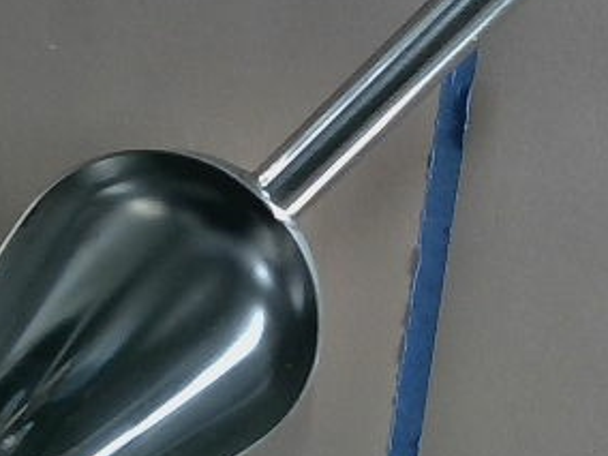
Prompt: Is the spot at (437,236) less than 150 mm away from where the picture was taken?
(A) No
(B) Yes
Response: A

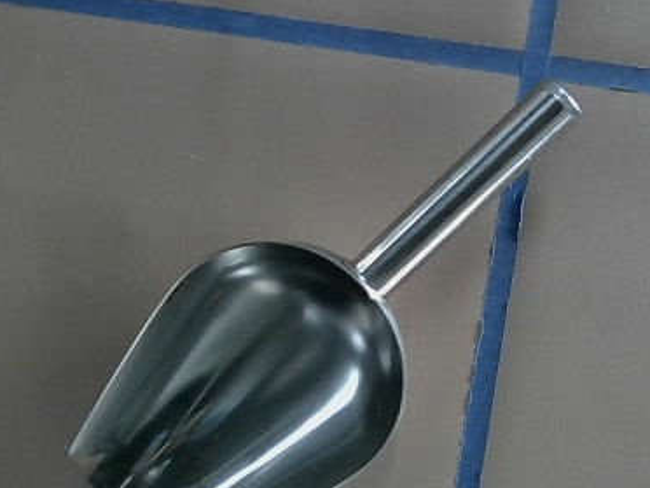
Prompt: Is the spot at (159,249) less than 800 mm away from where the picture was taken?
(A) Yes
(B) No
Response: A

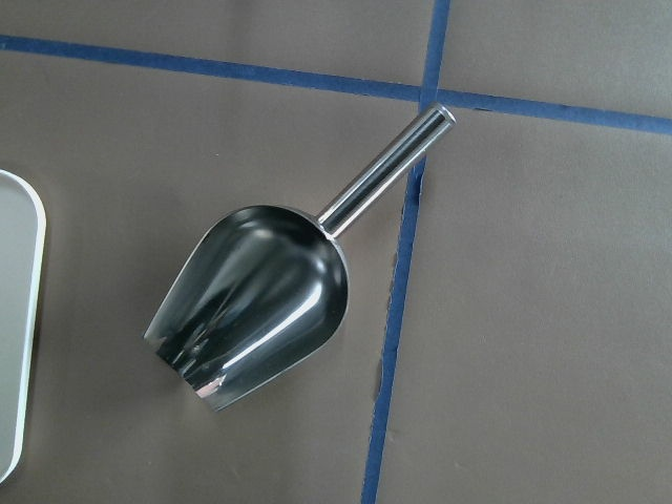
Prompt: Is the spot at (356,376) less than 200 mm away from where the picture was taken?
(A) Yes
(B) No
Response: B

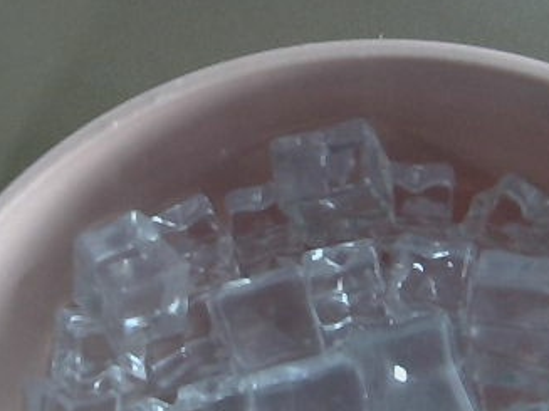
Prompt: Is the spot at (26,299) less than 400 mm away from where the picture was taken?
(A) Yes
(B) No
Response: A

